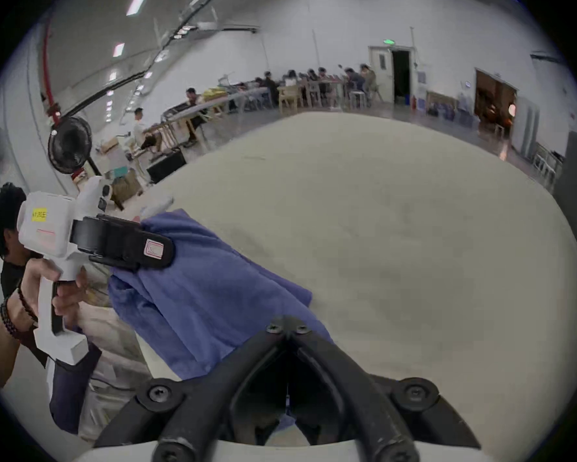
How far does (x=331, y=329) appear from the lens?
0.197m

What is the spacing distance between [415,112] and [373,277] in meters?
6.749

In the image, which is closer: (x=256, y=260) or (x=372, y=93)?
(x=256, y=260)

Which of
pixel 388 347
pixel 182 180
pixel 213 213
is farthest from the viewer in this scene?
pixel 182 180

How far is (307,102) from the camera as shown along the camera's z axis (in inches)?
195.97

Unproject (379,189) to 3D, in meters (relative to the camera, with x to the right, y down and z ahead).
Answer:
(0.209, -0.096, 0.387)

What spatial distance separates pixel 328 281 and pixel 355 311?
0.185ft

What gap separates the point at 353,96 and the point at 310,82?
1.324 metres

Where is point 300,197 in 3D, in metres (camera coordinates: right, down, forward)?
(0.026, -0.072, 0.399)

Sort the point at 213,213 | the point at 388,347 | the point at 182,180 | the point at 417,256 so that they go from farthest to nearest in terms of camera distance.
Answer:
1. the point at 182,180
2. the point at 213,213
3. the point at 417,256
4. the point at 388,347

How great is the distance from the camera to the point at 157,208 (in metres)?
0.487

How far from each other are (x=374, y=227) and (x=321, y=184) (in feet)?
0.573

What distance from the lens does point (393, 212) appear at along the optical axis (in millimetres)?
324

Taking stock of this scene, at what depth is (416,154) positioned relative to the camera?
1.701ft

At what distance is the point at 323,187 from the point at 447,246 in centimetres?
29.1

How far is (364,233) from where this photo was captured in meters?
0.298

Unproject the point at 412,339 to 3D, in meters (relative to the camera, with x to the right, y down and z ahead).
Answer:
(0.148, 0.127, 0.164)

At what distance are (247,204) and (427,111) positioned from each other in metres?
7.131

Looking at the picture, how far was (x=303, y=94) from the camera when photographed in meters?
4.867

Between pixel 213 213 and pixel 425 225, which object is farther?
pixel 213 213

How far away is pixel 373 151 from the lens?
553 mm

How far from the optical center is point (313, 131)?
80.0 cm

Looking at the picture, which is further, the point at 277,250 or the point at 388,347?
the point at 277,250
